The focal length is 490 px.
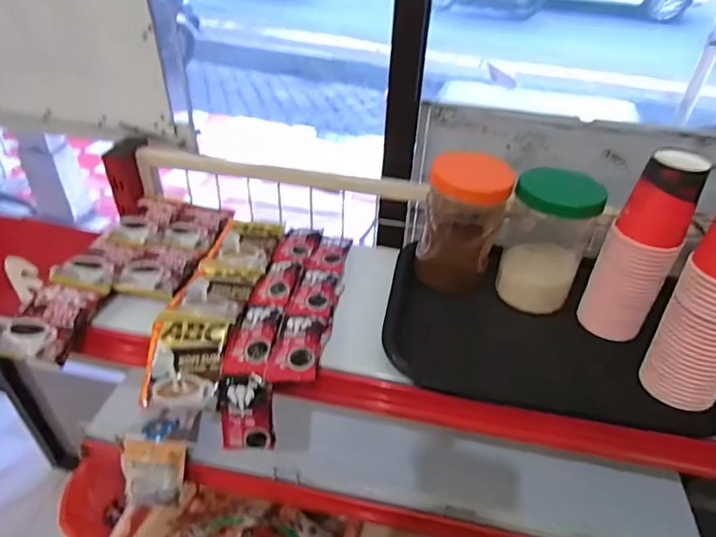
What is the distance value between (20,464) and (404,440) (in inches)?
59.65

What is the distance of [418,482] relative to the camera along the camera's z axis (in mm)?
715

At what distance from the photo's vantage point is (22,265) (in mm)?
1103

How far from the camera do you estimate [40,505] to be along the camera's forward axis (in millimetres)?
1502

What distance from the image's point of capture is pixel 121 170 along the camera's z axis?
2.467ft

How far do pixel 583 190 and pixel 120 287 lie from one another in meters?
0.55

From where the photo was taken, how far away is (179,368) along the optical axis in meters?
0.52

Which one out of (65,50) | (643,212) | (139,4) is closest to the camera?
(643,212)

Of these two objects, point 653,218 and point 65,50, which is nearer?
point 653,218

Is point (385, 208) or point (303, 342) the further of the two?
point (385, 208)

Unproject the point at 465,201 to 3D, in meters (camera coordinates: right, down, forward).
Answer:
(0.123, -0.077, 0.568)

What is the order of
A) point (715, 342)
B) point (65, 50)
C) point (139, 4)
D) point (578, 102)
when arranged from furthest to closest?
point (578, 102) > point (65, 50) > point (139, 4) > point (715, 342)

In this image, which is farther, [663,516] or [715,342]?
[663,516]

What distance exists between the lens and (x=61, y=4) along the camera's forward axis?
2.295 ft

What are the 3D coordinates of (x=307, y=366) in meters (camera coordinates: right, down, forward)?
(-0.051, 0.099, 0.501)

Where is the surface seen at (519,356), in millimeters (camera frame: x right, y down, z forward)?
(215, 116, 653)

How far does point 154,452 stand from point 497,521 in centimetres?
48.0

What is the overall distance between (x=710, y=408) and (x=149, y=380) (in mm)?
582

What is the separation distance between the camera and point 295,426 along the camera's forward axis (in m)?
0.75

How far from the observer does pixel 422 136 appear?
0.71 metres

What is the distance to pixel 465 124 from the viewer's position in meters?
0.69

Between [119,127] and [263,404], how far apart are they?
52.7 cm

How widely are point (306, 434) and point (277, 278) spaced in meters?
0.27
